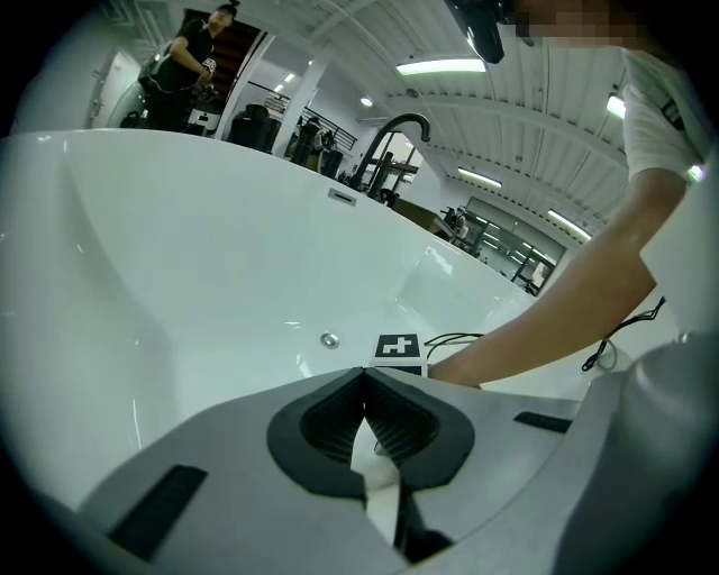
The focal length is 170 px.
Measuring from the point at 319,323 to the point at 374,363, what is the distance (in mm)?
418

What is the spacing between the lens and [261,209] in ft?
1.09

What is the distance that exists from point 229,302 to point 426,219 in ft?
4.76

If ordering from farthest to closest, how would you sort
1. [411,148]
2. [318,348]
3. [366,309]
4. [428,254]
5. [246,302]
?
1. [411,148]
2. [428,254]
3. [366,309]
4. [318,348]
5. [246,302]

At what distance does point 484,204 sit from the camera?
4307mm

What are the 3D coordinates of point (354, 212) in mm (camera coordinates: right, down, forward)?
(-16, -233, 518)

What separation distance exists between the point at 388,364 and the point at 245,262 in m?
0.38

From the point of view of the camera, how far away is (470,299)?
78.3 cm

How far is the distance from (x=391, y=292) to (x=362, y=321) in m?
0.28

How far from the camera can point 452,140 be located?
2.75 m

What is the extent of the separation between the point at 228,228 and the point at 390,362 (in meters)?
0.40

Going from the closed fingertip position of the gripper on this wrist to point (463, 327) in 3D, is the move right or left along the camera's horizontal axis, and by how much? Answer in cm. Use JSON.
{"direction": "right", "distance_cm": 52.9}

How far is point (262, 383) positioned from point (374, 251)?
56.9 cm

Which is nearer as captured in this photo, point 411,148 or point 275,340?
point 275,340

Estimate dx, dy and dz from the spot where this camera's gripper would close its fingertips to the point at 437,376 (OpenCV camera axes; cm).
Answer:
(9.1, 6.2, 7.8)

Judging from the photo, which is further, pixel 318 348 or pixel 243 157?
pixel 318 348

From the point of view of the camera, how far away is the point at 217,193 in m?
0.26

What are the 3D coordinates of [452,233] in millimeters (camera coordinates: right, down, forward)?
(1051, -596, 1739)

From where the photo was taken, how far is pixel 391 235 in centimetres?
69.6

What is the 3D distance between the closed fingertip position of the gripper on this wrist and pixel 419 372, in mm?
95

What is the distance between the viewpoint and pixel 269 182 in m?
0.32

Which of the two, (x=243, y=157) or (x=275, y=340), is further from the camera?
(x=275, y=340)

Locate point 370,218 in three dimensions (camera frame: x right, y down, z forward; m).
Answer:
(0.038, -0.237, 0.574)

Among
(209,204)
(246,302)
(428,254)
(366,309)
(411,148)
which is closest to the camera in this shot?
(209,204)

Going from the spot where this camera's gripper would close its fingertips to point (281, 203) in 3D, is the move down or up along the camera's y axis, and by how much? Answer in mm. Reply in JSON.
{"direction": "up", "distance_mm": 247}

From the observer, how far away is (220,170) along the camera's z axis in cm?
23.9

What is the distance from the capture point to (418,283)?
3.002 ft
